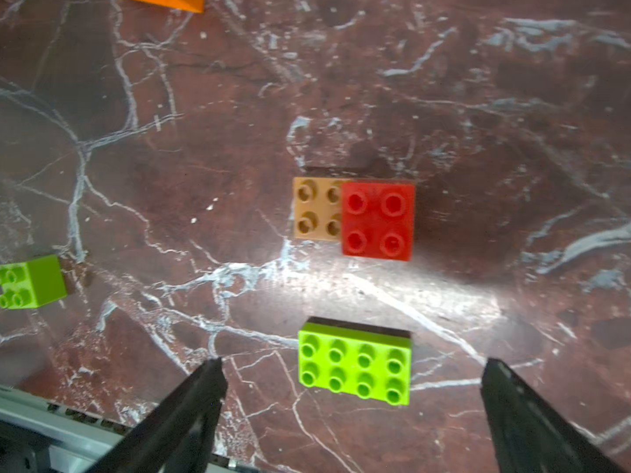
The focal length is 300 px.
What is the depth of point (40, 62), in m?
0.202
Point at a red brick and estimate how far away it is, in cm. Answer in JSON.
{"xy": [377, 220], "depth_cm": 12.9}
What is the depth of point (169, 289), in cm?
20.2
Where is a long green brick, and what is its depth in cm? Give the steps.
Pixel: (356, 369)
Endpoints: (298, 353), (410, 370)
Span in pixels = √((410 − 298)² + (370 − 353)²) = 113 px
Physical span ≈ 6.2 cm
Distance from the camera = focal length × physical span ÷ span in pixels = 300 × 6.2 ÷ 113 = 16.5 cm
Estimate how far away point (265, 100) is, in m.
0.166
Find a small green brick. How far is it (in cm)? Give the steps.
Pixel: (29, 281)
Endpoints: (24, 261), (34, 308)
Span in pixels = √((34 − 24)² + (308 − 261)²) = 48 px
Physical span ≈ 3.2 cm
Distance from the camera = focal length × physical span ÷ span in pixels = 300 × 3.2 ÷ 48 = 20.0 cm
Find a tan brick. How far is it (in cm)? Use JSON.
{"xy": [313, 208], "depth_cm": 15.7}
